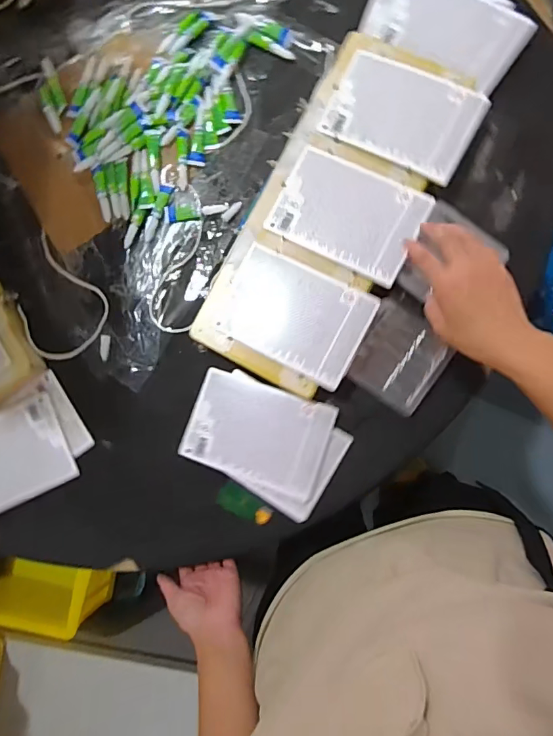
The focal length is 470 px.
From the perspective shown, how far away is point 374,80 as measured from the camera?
0.57 metres

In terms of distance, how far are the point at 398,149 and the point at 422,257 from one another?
0.17 meters

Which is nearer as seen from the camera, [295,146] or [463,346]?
[463,346]

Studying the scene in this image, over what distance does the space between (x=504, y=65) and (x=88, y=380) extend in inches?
25.64

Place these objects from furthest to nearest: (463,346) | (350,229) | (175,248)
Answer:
(175,248) → (350,229) → (463,346)

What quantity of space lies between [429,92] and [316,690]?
60.5cm

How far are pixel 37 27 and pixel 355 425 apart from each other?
70.4 cm

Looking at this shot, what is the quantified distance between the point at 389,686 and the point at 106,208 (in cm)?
60.2

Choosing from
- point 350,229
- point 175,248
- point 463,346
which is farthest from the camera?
point 175,248

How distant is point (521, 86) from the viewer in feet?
1.93

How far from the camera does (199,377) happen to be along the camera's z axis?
59.7 cm

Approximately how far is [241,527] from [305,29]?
66.0 cm

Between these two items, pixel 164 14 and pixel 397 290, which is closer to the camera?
pixel 397 290

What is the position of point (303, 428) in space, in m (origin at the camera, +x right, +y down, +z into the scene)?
(0.032, 0.072, 0.566)

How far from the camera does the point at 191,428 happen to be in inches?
23.24

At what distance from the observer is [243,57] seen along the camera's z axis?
2.034ft

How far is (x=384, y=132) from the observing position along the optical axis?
55.8 cm

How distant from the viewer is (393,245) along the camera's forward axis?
21.38 inches

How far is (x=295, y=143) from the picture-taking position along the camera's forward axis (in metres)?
0.58

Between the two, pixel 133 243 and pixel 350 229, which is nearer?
pixel 350 229

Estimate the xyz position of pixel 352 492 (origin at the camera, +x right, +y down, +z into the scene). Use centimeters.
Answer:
(9.1, 15.0, 56.8)

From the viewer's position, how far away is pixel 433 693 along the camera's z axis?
248 mm

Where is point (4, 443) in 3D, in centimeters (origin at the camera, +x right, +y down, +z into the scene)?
(-34.7, 9.7, 60.4)
